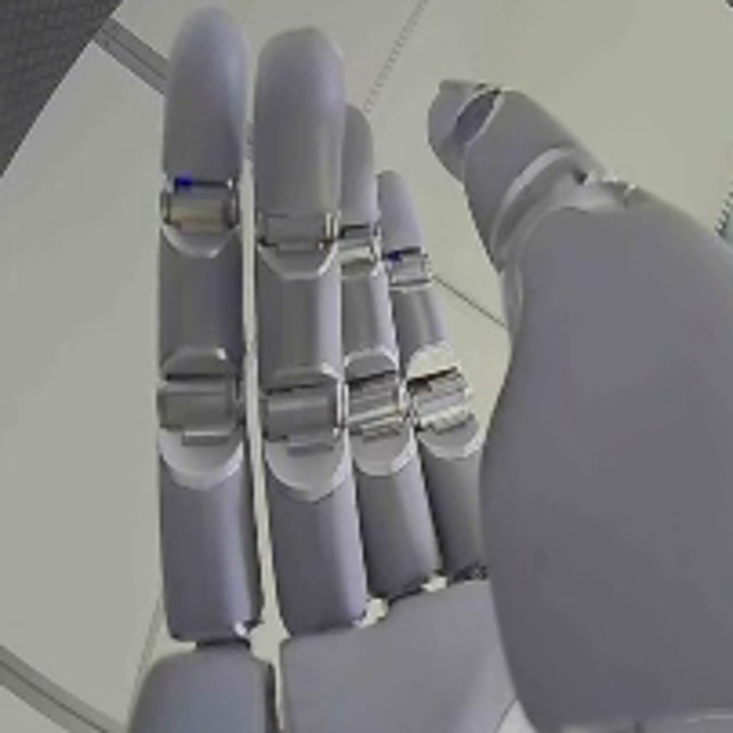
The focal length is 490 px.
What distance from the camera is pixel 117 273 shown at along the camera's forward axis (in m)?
1.119

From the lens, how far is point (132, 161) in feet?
3.461

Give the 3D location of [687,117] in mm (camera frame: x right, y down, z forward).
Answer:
(851, -545, 1056)

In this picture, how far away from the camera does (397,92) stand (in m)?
1.107

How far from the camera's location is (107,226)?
1089 millimetres

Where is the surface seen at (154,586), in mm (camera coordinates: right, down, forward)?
(-608, 483, 1322)

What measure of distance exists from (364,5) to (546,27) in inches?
17.67

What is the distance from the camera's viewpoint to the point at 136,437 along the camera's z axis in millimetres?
1224

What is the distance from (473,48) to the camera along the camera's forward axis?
105.9cm

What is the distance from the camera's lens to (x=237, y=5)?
1.034m

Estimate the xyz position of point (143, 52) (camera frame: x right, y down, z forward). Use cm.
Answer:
(-54.4, -53.4, 100.9)

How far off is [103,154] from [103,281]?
0.228 meters

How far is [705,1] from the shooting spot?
92.7 cm

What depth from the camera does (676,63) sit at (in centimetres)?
100.3
